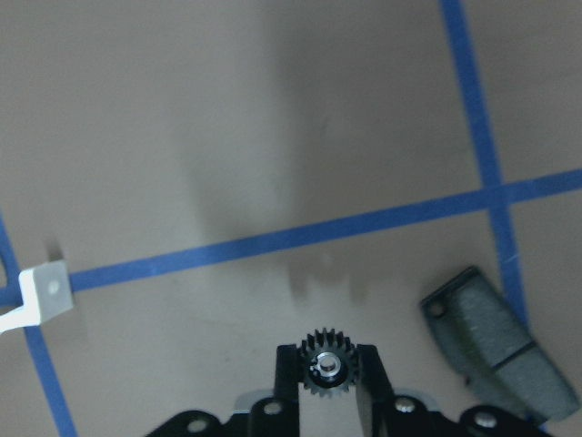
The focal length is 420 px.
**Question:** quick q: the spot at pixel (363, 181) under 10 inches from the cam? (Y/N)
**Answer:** Y

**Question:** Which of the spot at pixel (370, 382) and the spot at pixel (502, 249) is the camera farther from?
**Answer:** the spot at pixel (502, 249)

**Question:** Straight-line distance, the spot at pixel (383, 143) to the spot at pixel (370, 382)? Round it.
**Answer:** approximately 4 inches

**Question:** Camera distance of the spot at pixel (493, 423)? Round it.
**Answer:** approximately 4 inches

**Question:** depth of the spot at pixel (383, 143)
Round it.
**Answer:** approximately 8 inches

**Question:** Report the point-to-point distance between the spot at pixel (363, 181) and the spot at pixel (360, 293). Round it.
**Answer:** approximately 2 inches

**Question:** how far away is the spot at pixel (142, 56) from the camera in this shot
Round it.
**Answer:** approximately 8 inches

